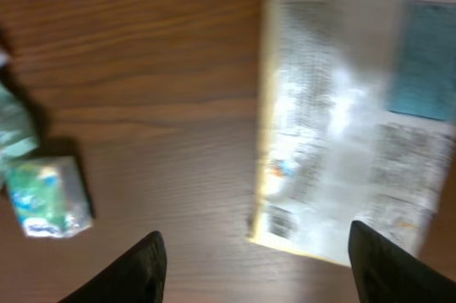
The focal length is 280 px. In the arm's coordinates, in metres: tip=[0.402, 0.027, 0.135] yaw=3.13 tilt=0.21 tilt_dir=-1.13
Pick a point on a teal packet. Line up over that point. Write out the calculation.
Teal packet: at (47, 196)
Where the gripper would land: (263, 161)
Gap right in the image ≈ -0.182 m
Gap up in the image ≈ -0.038 m
Image right, in the arm's axes = (cos(yaw), sin(yaw)) = (cos(3.13), sin(3.13)) = (-1.000, 0.012)
Image up, in the arm's axes = (-sin(yaw), cos(yaw)) = (-0.012, -1.000)
Move = gap right · image right + gap up · image up = -0.182 · (-1.000, 0.012) + (-0.038) · (-0.012, -1.000) = (0.182, 0.036) m
New position = tip + move = (0.402, 0.027) + (0.182, 0.036) = (0.584, 0.063) m
Distance to move = √(0.182² + 0.036²) = 0.186 m
Already lined up (within 0.02 m)? 0.186 ≥ 0.02, so no
